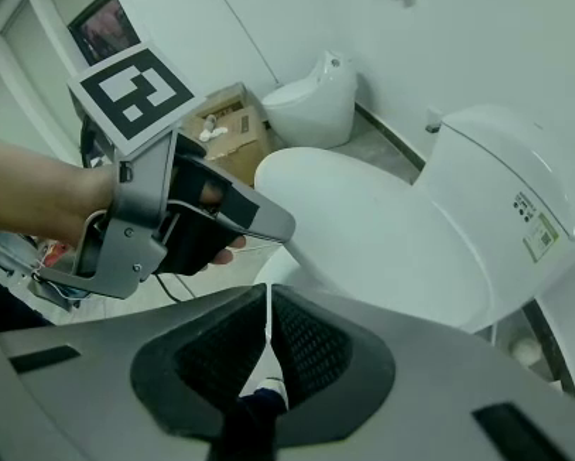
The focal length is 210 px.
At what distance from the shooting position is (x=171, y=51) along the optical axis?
1217mm

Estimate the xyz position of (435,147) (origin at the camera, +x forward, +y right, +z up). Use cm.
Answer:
(43.6, 36.2, 18.2)

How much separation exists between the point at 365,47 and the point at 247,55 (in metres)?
0.966

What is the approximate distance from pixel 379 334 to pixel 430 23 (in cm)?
99.2

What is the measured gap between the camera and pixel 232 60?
1.374 m

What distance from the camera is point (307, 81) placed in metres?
1.226

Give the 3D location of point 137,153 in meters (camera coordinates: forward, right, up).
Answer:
(0.091, -0.079, 0.037)

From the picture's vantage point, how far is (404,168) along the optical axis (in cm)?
112.0

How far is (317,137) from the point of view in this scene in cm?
135.5

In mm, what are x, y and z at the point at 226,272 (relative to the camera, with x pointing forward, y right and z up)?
(1092, -309, -221)

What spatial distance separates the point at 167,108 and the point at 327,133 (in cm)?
138.5

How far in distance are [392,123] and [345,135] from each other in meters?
0.318

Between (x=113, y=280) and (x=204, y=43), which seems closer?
(x=113, y=280)

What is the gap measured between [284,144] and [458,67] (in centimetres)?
130.1

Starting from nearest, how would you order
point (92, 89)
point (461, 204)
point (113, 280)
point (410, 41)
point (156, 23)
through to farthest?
point (92, 89), point (113, 280), point (461, 204), point (410, 41), point (156, 23)

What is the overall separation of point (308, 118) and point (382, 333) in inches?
53.74

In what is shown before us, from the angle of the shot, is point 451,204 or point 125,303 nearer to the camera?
point 451,204

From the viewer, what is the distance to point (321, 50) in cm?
139.3

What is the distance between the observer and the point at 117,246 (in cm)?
10.7

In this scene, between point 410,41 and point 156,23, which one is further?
point 156,23

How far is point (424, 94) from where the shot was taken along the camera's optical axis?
0.742 meters

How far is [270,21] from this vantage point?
1.173 meters

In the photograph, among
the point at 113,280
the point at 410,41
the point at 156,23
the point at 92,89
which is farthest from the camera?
the point at 156,23
